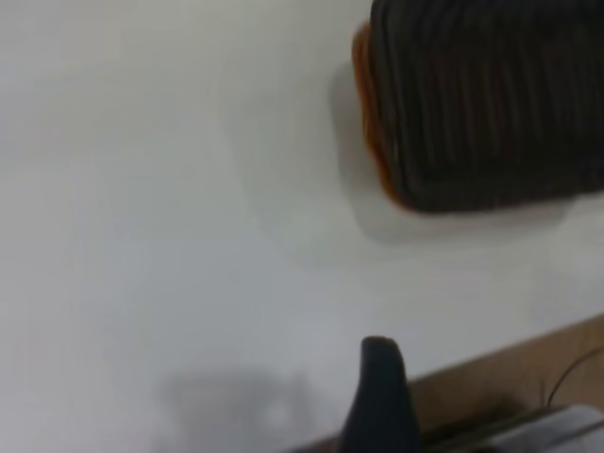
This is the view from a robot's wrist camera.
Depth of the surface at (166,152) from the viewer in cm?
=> 59.5 cm.
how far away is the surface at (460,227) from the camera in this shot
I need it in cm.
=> 60.2 cm.
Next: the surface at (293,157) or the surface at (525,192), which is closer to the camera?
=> The surface at (525,192).
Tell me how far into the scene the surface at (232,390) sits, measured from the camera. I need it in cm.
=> 55.2 cm.
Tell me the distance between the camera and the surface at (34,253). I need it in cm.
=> 56.4 cm.
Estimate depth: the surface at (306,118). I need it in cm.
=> 61.4 cm.
